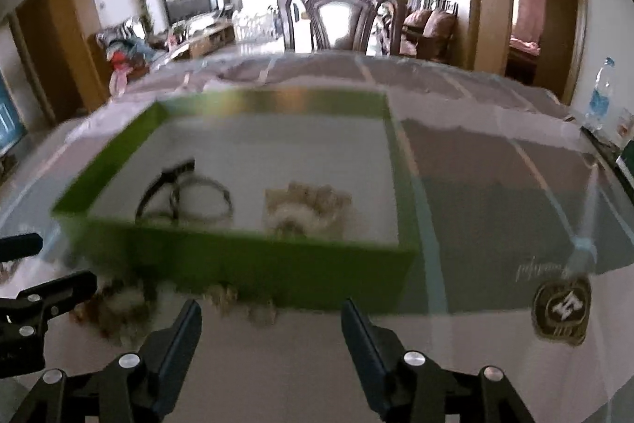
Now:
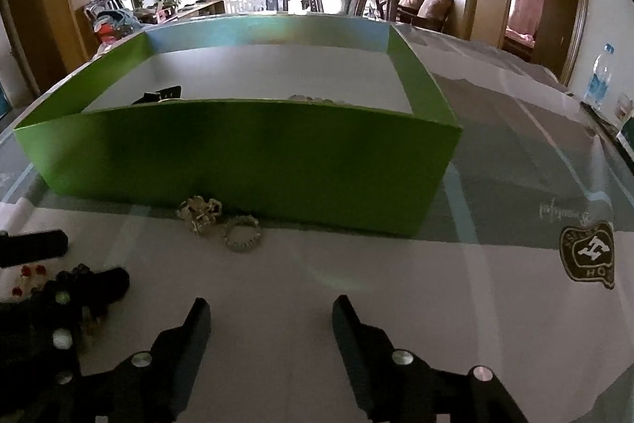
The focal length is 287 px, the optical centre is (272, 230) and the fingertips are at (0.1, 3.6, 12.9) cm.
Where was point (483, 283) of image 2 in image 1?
[446, 350]
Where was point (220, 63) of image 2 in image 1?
[229, 134]
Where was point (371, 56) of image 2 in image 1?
[367, 123]
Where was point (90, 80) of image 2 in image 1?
[110, 158]
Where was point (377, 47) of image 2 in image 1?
[373, 114]
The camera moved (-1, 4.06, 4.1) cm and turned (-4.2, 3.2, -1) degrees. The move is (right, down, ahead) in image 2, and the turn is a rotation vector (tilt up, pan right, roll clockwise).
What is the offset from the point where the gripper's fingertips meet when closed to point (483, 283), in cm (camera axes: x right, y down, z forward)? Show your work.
Same point in image 1: (446, 350)
Lens distortion: too large to triangulate
Depth by eye ≈ 12.4 cm
Right of the camera ≈ 11.6 cm
Down from the camera ≈ 2.9 cm
Offset = (right, down, depth) - fingertips = (11.6, 2.9, 12.4) - (0.1, 3.6, 12.9) = (11.5, -0.7, -0.5) cm
Between the fingers? no
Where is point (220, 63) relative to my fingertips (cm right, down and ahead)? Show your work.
Same point in image 1: (229, 134)
Lens distortion: too large to triangulate
Depth by eye ≈ 26.6 cm
Right of the camera ≈ -5.6 cm
Down from the camera ≈ -17.9 cm
Offset = (right, down, depth) - fingertips = (-5.6, -17.9, 26.6) - (0.1, 3.6, 12.9) = (-5.7, -21.5, 13.7) cm
Between the fingers? no
